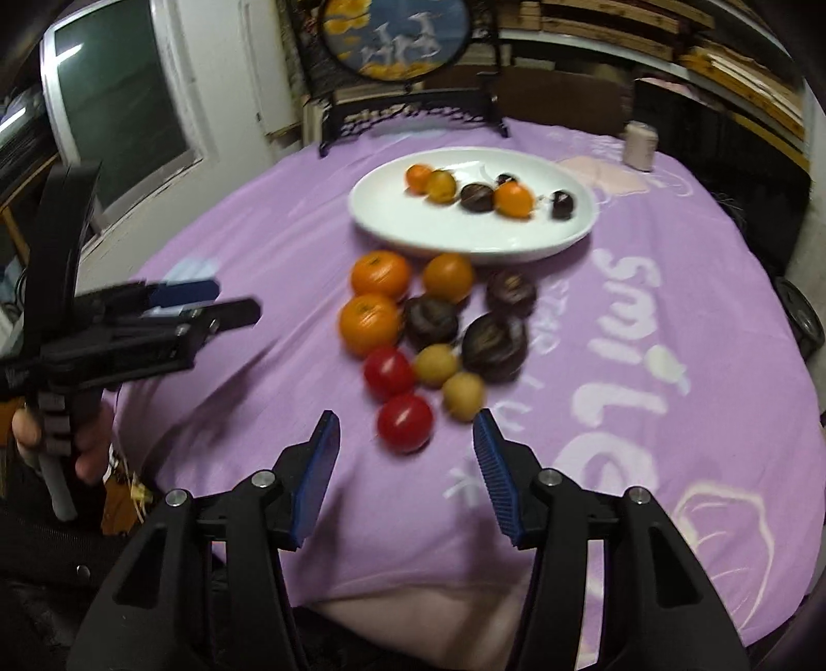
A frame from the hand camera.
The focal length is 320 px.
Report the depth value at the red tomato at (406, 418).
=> about 152 mm
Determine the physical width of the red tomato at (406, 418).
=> about 28 mm
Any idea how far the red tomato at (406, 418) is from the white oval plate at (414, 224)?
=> about 212 mm
